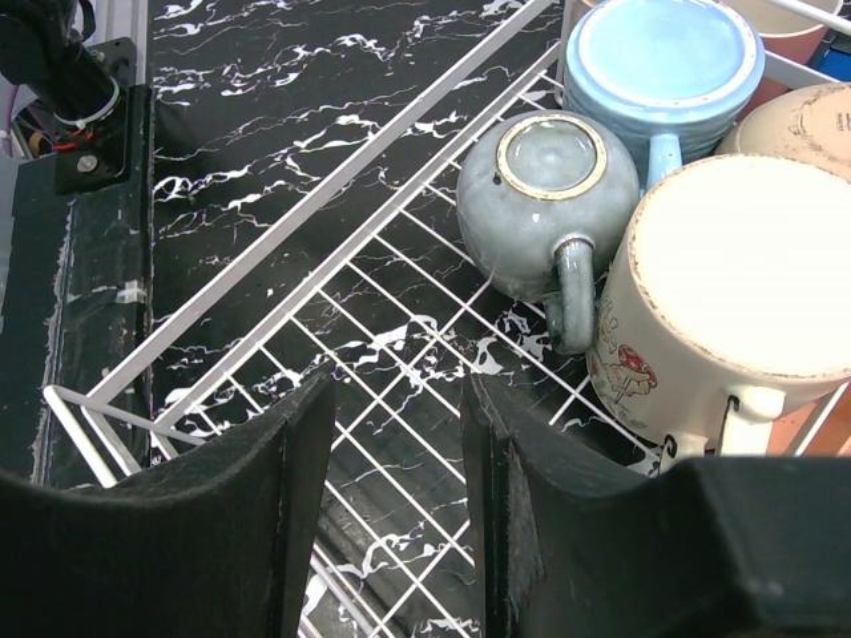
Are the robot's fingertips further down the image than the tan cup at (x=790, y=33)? yes
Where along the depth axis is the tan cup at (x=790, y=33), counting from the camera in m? 0.307
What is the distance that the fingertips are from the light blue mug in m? 0.233
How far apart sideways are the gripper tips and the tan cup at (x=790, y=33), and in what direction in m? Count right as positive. 0.228
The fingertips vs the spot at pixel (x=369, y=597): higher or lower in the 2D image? higher
